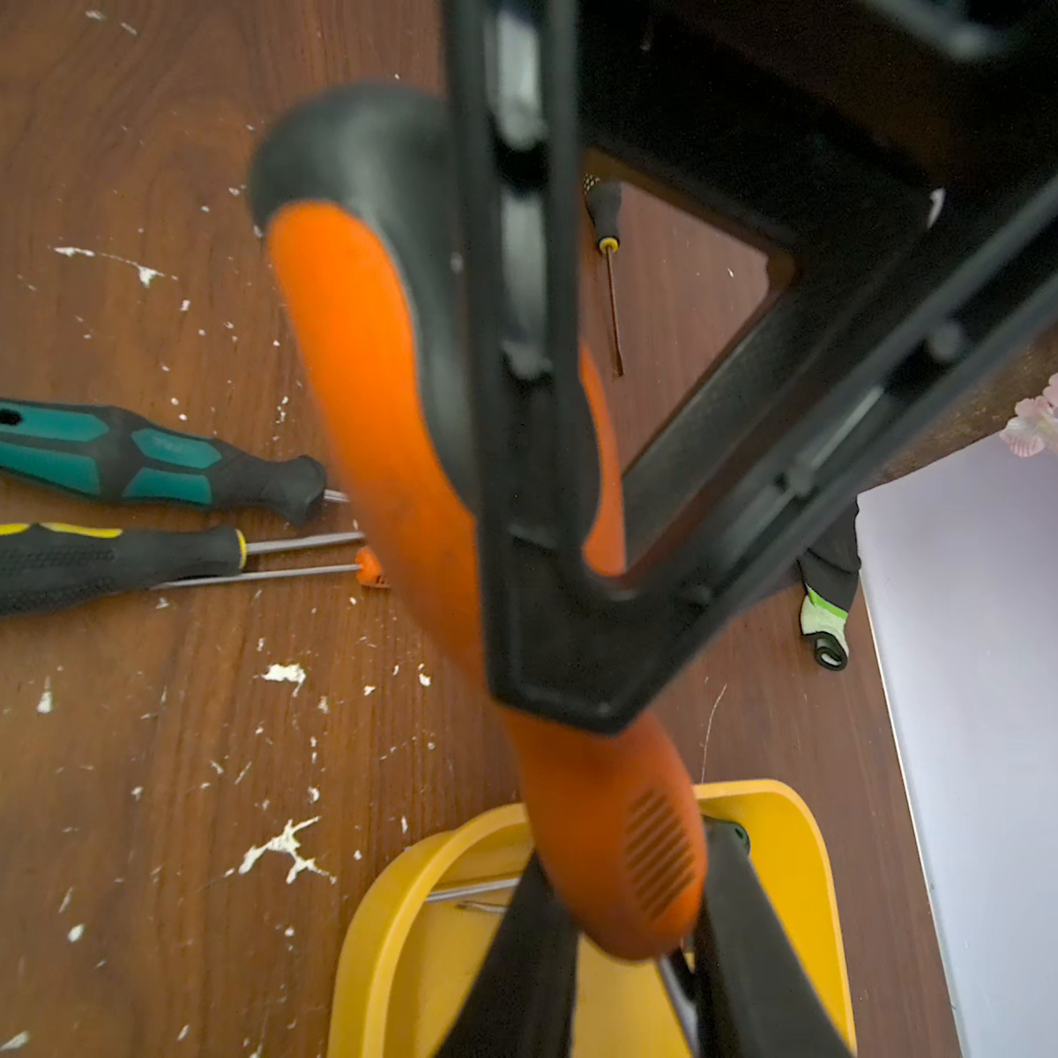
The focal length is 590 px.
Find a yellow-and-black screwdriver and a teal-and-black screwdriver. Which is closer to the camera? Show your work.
Yellow-and-black screwdriver: pixel (48, 566), depth: about 18.7 cm
Teal-and-black screwdriver: pixel (131, 465), depth: about 21.1 cm
Depths: 18.7 < 21.1
Closer: yellow-and-black screwdriver
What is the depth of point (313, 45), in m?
0.370
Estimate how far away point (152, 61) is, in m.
0.293
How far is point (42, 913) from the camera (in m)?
0.178
